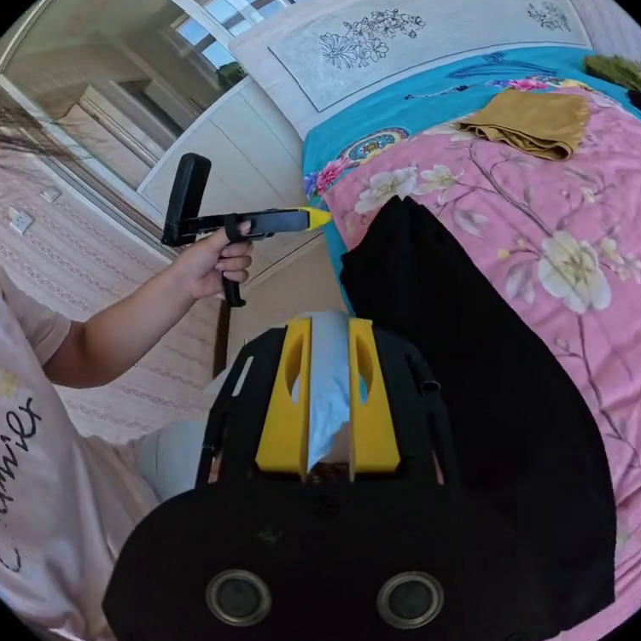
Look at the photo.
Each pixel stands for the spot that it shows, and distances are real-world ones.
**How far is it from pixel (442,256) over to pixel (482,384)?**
0.152 meters.

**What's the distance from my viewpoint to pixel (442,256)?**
0.257 meters.

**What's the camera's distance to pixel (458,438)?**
0.190 meters.

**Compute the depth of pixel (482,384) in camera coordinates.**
0.194 meters.

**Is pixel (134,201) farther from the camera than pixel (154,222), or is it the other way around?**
Pixel (154,222).

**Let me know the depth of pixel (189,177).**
0.227 meters.

